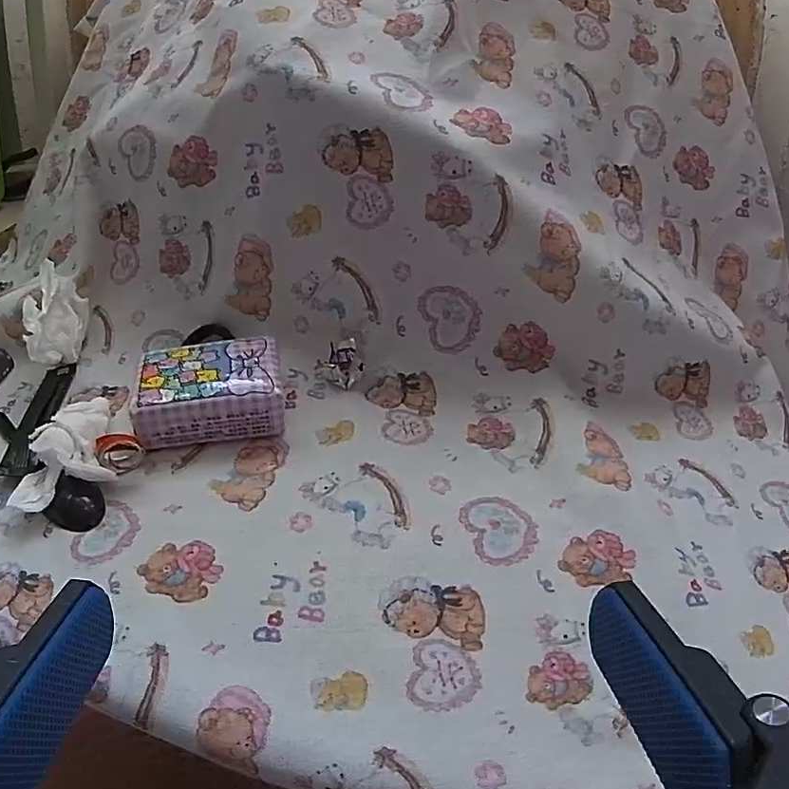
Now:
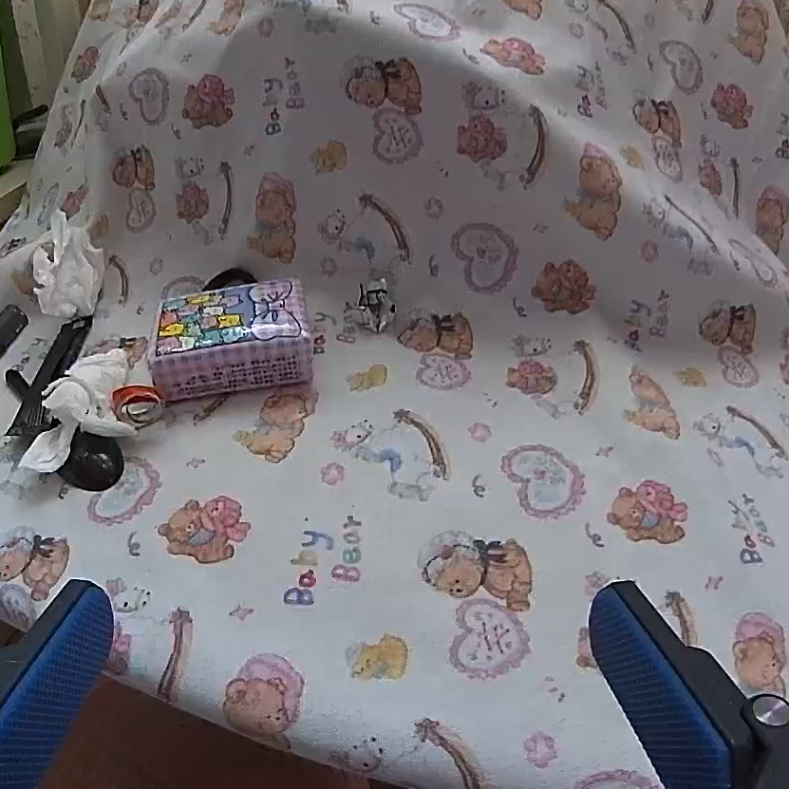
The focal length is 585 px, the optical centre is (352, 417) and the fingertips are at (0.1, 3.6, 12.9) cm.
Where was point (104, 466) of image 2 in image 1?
[87, 508]
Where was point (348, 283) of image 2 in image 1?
[319, 341]
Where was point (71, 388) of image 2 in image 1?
[57, 434]
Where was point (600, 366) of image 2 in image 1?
[556, 423]
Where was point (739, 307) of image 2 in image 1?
[694, 363]
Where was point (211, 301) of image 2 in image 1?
[190, 356]
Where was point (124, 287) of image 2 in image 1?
[107, 336]
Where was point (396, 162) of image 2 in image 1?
[367, 227]
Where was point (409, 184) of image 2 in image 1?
[380, 248]
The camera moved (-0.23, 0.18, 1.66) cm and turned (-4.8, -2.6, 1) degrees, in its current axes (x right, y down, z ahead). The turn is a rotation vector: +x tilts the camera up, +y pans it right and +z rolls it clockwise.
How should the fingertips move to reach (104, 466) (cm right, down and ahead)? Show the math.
Match in image 1: (87, 508)
Lens distortion: too large to triangulate
Estimated depth: about 22.4 cm
Right of the camera: about -10.1 cm
Down from the camera: about 2.0 cm
From the fingertips = (right, down, depth) - fingertips = (-10.1, 2.0, 22.4) - (0.1, 3.6, 12.9) = (-10.2, -1.6, 9.5) cm
If I closed now, would that point be between the fingertips? no
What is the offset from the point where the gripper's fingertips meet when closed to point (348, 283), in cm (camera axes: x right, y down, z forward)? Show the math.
Match in image 1: (319, 341)
Lens distortion: small
Without the rotation = (319, 341) rotated by (4.8, 2.6, -1) degrees = (344, 291)
Shift in y = 291 - 283 = 8 px, too small to triangulate
Estimated depth: about 29.4 cm
Right of the camera = (x - centre x) * depth / focal length = (348 - 352) * 29.4 / 585 = -0.2 cm
Down from the camera = (y - centre y) * depth / focal length = (283 - 417) * 29.4 / 585 = -6.7 cm
From the fingertips = (right, down, depth) - fingertips = (-0.2, -6.7, 29.4) - (0.1, 3.6, 12.9) = (-0.3, -10.3, 16.5) cm
If I closed now, would that point be between the fingertips? no
